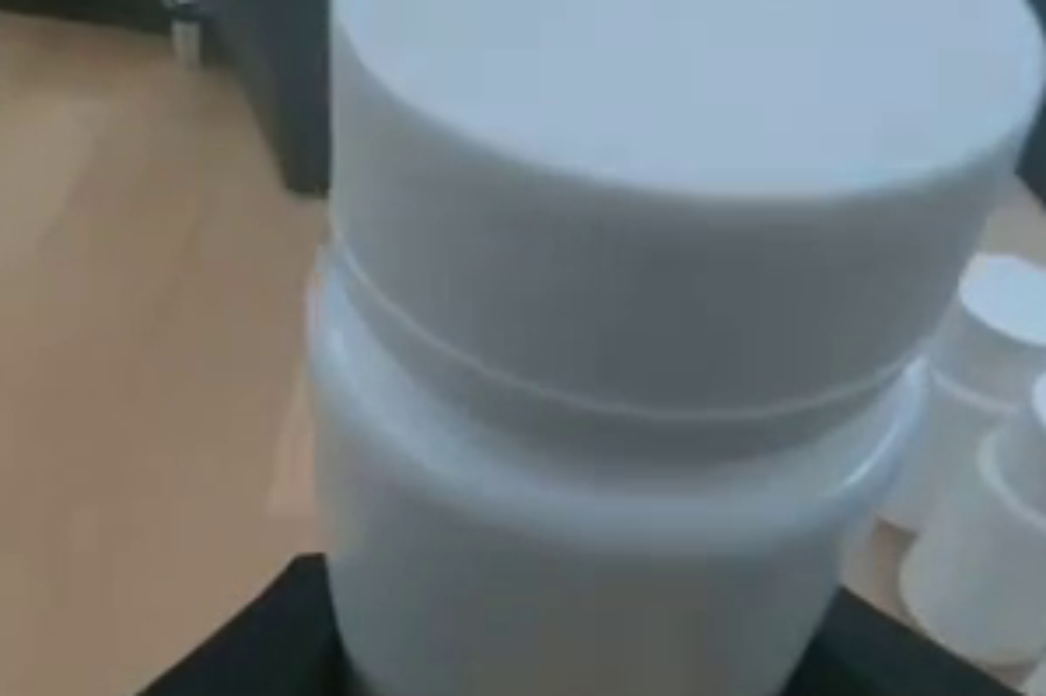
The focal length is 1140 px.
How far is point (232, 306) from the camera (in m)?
0.356
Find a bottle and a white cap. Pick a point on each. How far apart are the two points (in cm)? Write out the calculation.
Bottle: pixel (1037, 526), depth ~ 25.7 cm
White cap: pixel (694, 71), depth ~ 5.2 cm
Gap across the image ~ 13.2 cm
Depth gap = 25.7 - 5.2 = 20.5 cm
Straight-line distance = sqrt(gap across the image**2 + depth gap**2) = sqrt(13.2**2 + 20.5**2) = 24.4 cm
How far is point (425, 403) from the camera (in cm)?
6.1
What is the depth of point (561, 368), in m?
0.055
